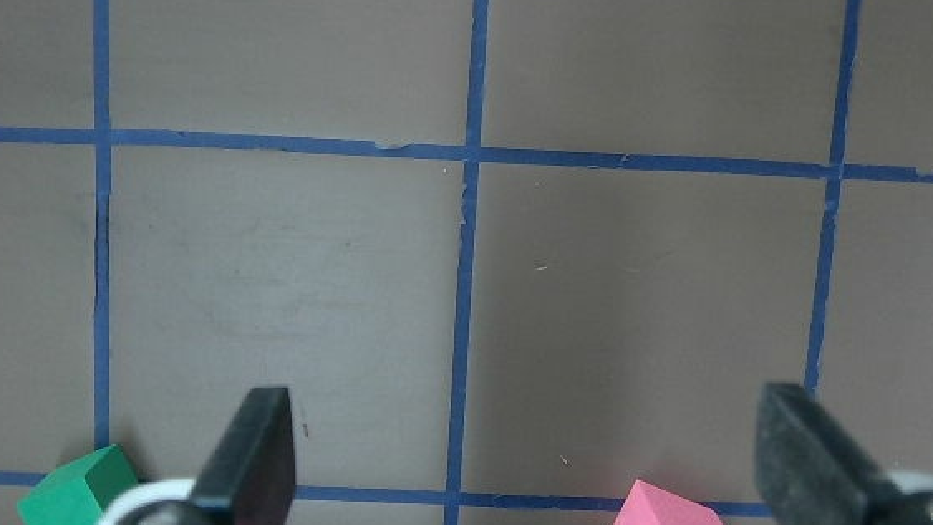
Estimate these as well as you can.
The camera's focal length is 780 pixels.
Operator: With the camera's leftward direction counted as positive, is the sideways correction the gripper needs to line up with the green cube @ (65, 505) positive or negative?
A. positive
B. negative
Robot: A
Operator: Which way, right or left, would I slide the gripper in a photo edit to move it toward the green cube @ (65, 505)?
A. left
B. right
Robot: A
